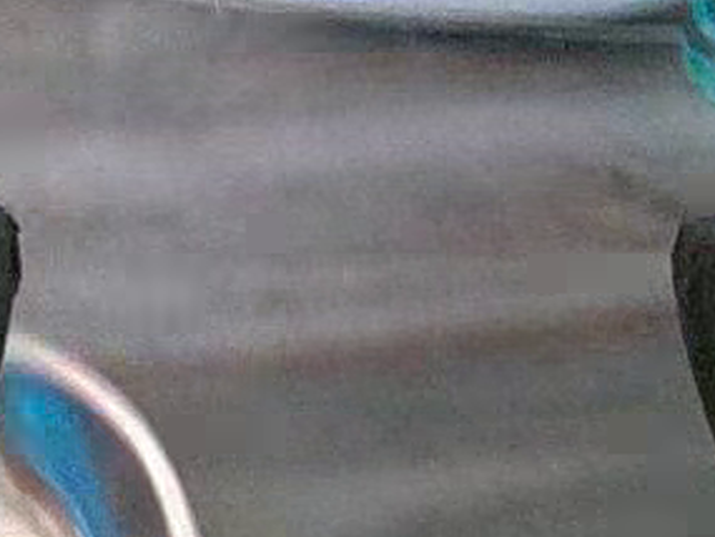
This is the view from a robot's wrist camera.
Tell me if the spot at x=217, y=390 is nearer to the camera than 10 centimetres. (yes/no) No
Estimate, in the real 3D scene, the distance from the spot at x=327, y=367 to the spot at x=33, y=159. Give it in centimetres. 13.9 centimetres
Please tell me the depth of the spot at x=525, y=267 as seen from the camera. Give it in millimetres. 290 millimetres
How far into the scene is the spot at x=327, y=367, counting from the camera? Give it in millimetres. 254 millimetres
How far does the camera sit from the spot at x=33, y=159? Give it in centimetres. 33.0 centimetres
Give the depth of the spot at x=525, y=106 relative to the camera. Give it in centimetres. 36.7 centimetres
